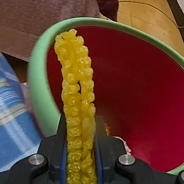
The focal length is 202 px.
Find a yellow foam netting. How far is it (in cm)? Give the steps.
Location: (77, 88)
Edge pixels: (64, 114), (95, 111)
Size in pixels = √((95 - 64)² + (114 - 111)²) = 31 px
Physical size ≈ 1.5 cm
Depth = focal length × physical size / size in pixels = 202 × 1.5 / 31 = 9.8 cm
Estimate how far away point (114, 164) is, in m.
0.078
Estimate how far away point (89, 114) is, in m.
0.096
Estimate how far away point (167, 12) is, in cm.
180.3
